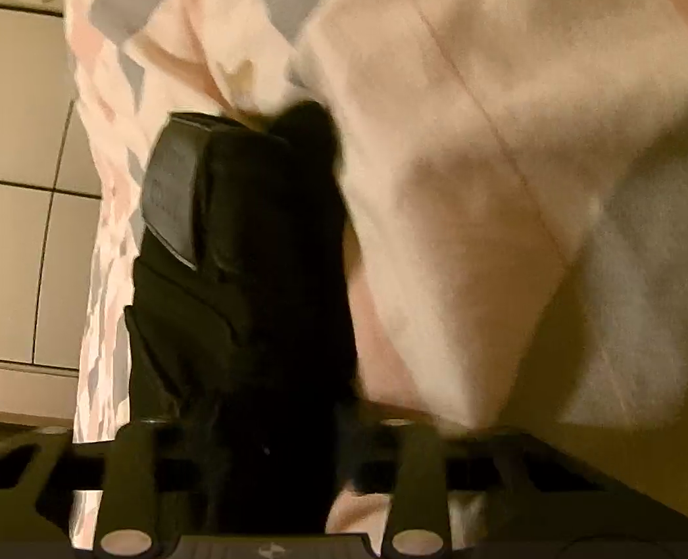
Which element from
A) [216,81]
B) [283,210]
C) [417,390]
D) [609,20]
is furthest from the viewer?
[216,81]

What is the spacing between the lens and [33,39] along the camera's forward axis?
5.674 ft

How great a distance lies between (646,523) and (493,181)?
77mm

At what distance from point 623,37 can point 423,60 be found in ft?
0.167

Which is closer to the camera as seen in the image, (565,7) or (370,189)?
(565,7)

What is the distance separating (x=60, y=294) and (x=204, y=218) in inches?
91.33

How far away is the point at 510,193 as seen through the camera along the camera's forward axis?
10.5cm

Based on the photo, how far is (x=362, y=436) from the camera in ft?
0.313

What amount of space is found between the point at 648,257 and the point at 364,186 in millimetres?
76

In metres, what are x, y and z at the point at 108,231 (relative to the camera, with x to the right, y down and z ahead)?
(-0.519, -0.110, 0.991)

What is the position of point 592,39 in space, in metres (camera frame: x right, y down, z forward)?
(0.060, -0.055, 0.094)

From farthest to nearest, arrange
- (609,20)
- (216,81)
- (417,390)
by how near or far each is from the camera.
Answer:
(216,81) → (417,390) → (609,20)

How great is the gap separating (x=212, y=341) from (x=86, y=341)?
4.187 ft

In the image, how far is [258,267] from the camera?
14.7 cm

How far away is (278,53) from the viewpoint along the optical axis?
0.574 ft

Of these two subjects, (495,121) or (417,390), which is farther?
(417,390)

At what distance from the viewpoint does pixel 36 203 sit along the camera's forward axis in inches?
75.60

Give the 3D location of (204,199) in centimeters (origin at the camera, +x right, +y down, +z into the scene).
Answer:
(-4.5, -2.6, 15.3)

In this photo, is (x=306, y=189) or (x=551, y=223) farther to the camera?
(x=306, y=189)

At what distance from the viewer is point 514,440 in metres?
0.089

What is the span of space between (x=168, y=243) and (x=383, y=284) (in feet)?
0.256

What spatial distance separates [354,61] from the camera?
0.402 ft

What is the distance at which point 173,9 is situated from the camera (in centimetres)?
29.0
